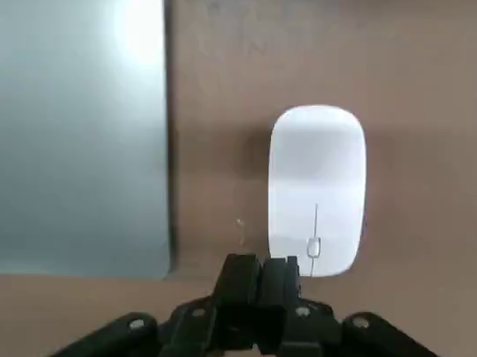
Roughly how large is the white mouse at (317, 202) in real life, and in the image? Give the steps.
True size ≈ 11.0 cm
Opposite edges: (317, 105), (317, 275)
Size in pixels = 275 - 105 = 170 px
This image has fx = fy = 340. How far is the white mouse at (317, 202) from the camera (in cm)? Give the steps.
Distance = focal length · true size / size in pixels = 340 · 11.0 / 170 = 22.0 cm
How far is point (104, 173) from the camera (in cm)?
21.2
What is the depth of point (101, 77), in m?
0.200
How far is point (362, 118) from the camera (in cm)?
21.5
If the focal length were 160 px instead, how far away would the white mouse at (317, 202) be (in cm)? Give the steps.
Distance = focal length · true size / size in pixels = 160 · 11.0 / 170 = 10.4 cm
